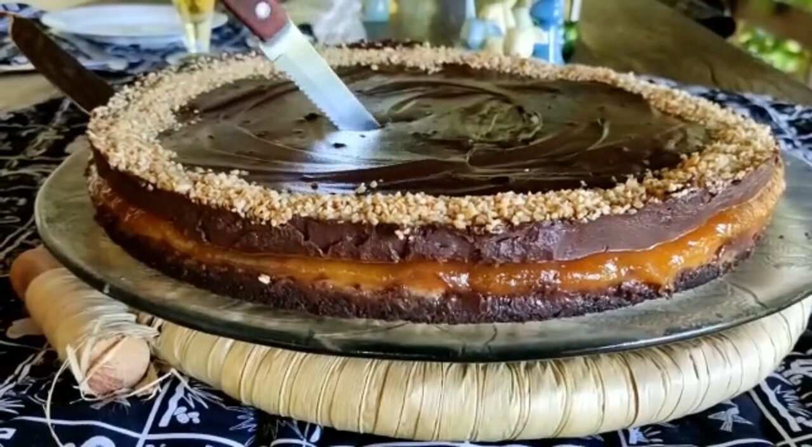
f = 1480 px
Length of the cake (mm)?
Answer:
About 266 millimeters
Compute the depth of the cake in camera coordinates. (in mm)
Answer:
About 562 millimeters
